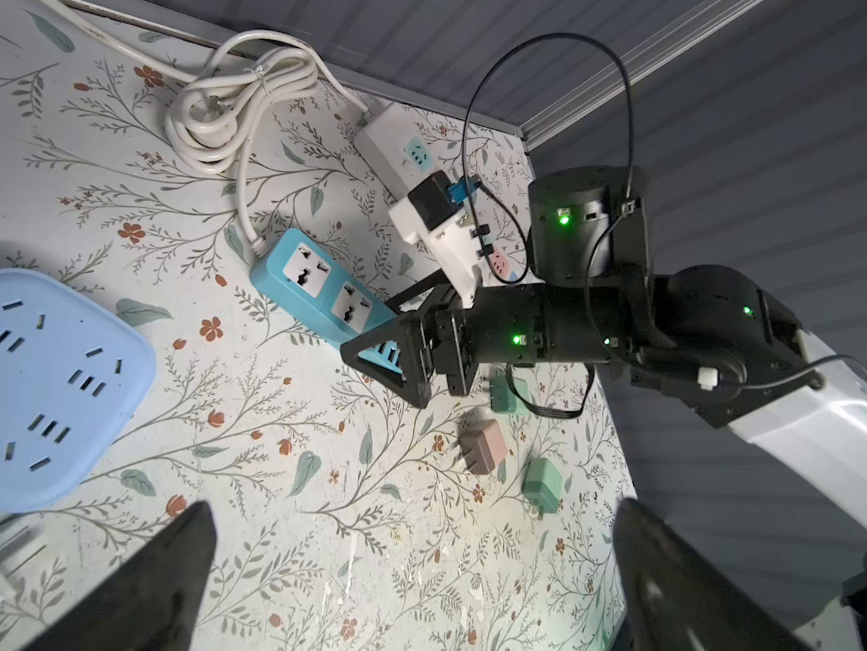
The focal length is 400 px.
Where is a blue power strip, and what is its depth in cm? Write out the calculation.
Position in the image: (299, 276)
Endpoints: (299, 321), (344, 269)
Apparent size = sqrt((344 - 299)^2 + (321 - 269)^2) = 69 px
Real size ≈ 5.7 cm
Depth = focal length * real size / apparent size = 400 * 5.7 / 69 = 33.0 cm
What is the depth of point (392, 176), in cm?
45.0
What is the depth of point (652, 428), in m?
0.725
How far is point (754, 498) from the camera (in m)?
0.635
